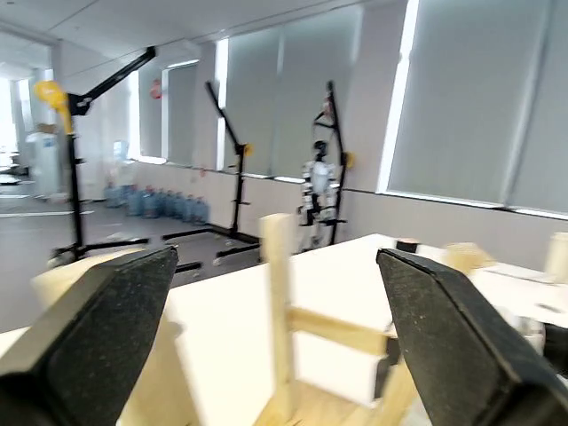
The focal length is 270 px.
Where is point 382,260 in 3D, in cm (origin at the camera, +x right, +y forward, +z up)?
(3.5, 9.7, -1.0)

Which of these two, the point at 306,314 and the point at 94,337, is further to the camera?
the point at 306,314

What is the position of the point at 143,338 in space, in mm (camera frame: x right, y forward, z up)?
(-41, 79, -31)

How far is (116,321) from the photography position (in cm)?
6.8

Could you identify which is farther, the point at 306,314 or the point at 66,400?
the point at 306,314

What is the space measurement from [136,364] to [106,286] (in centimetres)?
2.8

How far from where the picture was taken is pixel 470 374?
0.058m

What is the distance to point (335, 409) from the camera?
0.290 metres

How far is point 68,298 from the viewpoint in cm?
6.1

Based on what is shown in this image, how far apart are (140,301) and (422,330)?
78 millimetres

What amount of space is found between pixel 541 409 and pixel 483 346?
0.014 meters

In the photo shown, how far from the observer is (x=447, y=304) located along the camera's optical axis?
0.205 ft

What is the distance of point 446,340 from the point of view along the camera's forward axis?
6.3 centimetres

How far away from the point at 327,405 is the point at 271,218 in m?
0.225

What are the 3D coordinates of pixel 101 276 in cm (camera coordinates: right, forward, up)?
(-4.4, 6.6, -1.1)

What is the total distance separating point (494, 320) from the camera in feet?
0.190

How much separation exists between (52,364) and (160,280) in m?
0.037

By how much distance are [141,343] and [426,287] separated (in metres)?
0.081

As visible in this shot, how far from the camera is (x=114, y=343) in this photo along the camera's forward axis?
6.7 centimetres

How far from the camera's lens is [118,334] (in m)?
0.068

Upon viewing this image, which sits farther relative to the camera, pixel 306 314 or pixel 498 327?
pixel 306 314
